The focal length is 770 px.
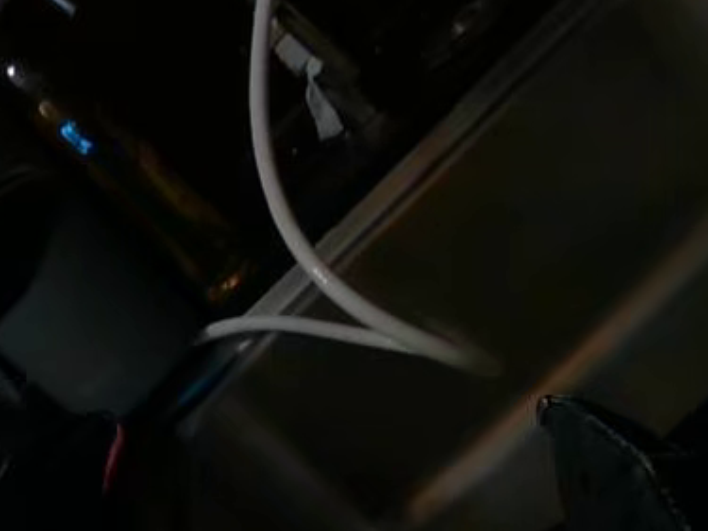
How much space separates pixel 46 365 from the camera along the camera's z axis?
468 mm

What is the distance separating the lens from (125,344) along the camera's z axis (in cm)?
47.9

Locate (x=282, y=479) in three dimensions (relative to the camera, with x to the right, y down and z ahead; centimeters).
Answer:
(-4.8, 14.4, 50.6)

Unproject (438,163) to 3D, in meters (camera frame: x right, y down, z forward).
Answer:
(0.056, -0.069, 0.523)

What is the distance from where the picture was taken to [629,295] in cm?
55.4

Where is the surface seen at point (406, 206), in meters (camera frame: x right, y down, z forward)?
(0.035, -0.040, 0.518)

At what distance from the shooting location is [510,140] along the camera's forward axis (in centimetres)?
52.8

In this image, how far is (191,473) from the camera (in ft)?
1.51

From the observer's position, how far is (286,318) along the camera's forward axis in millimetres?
508

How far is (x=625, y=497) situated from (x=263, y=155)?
34.6cm

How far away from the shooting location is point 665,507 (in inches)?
3.19

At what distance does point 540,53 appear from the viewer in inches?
20.96

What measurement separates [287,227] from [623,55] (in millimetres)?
277

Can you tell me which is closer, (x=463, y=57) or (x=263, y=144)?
(x=263, y=144)

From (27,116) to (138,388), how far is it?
19.9 cm

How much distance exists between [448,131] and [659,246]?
170 mm

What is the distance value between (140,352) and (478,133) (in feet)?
0.88

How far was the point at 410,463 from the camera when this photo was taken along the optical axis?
540 mm

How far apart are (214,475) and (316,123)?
260 millimetres

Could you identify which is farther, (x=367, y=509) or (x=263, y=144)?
(x=367, y=509)
